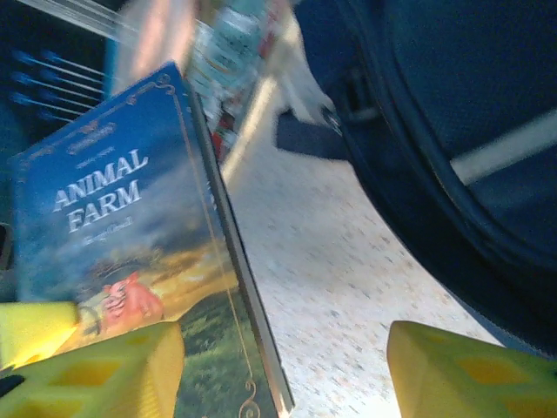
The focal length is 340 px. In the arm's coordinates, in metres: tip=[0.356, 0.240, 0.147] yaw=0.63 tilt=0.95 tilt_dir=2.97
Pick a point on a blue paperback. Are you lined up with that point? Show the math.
Blue paperback: pixel (104, 225)
Going straight down, the gripper lands at: (455, 302)
Offset right in the image ~ -0.144 m
Offset up in the image ~ 0.045 m
Image right, in the arm's axes = (cos(yaw), sin(yaw)) = (cos(0.63), sin(0.63)) = (0.808, 0.589)
Image up, in the arm's axes = (-sin(yaw), cos(yaw)) = (-0.589, 0.808)
Move = offset right * image right + offset up * image up = -0.144 * (0.808, 0.589) + 0.045 * (-0.589, 0.808) = (-0.143, -0.048) m
Goal = tip + move = (0.356, 0.240) + (-0.143, -0.048) = (0.213, 0.192) m
Distance to move = sqrt((-0.143)**2 + (-0.048)**2) = 0.151 m
Lined up (within 0.02 m)? 0.151 >= 0.02, so no
